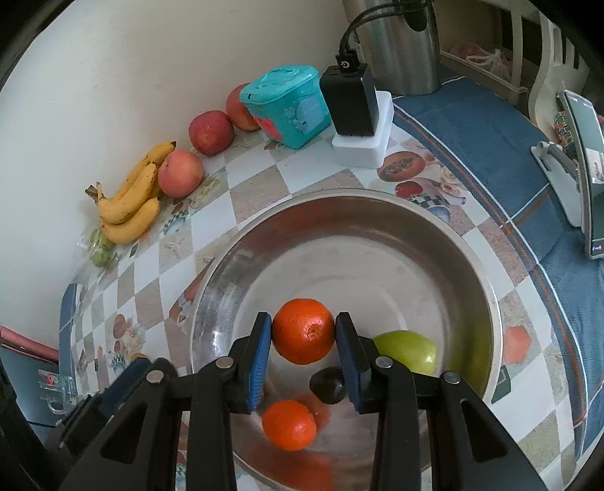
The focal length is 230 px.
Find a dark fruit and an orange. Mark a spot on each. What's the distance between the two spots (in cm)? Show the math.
Dark fruit: pixel (327, 385), depth ≈ 13.6 cm
Orange: pixel (304, 331), depth ≈ 11.2 cm
Difference across the image ≈ 5.0 cm
Depth difference = 13.6 − 11.2 = 2.4 cm
Total distance = √(difference across the image² + depth difference²) = √(5.0² + 2.4²) = 5.5 cm
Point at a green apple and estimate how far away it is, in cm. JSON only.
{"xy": [409, 353], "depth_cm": 11.3}
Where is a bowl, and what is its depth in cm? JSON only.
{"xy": [487, 302], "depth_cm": 10.6}
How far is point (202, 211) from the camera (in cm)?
27.6
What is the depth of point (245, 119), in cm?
28.7
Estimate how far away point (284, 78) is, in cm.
19.0
